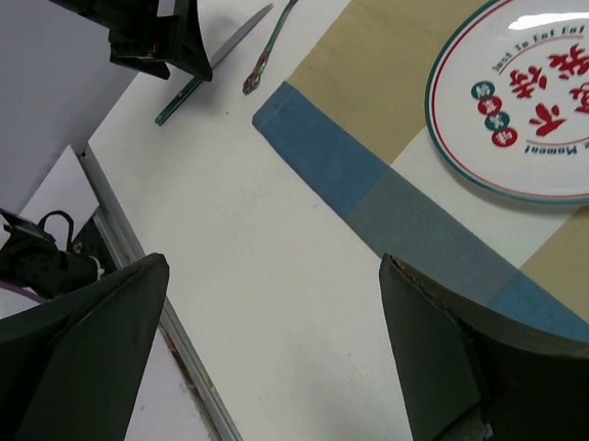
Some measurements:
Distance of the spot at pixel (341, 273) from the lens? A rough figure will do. 37 cm
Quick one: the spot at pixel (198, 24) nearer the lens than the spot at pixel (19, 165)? yes
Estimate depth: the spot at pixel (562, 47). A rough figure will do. 32 cm
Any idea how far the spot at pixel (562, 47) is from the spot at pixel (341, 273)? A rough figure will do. 26 cm
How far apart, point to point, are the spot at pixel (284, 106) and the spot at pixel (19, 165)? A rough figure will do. 53 cm
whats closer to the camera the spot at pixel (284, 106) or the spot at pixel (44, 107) the spot at pixel (284, 106)
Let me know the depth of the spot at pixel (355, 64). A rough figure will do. 43 cm
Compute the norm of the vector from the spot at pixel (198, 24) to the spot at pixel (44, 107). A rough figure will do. 37 cm
